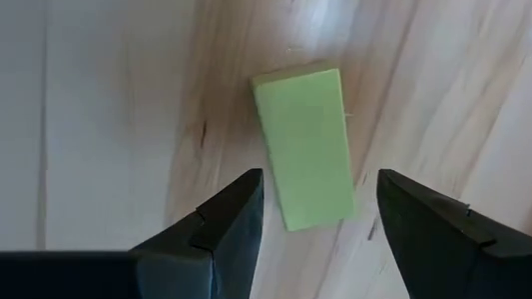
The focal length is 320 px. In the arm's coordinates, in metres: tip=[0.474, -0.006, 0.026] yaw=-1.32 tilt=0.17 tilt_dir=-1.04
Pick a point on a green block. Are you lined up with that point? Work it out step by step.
Green block: pixel (304, 147)
Going straight down, the gripper lands at: (316, 171)
Offset right in the image ≈ -0.005 m
Offset up in the image ≈ 0.009 m
Image right, in the arm's axes = (cos(yaw), sin(yaw)) = (cos(-1.32), sin(-1.32)) = (0.248, -0.969)
Image up, in the arm's axes = (-sin(yaw), cos(yaw)) = (0.969, 0.248)
Move = offset right × image right + offset up × image up = -0.005 × (0.248, -0.969) + 0.009 × (0.969, 0.248) = (0.007, 0.007) m
New position = tip + move = (0.474, -0.006) + (0.007, 0.007) = (0.481, 0.001) m
Length of the move = √(0.007² + 0.007²) = 0.010 m
Lined up (within 0.02 m)? 0.010 < 0.02, so yes
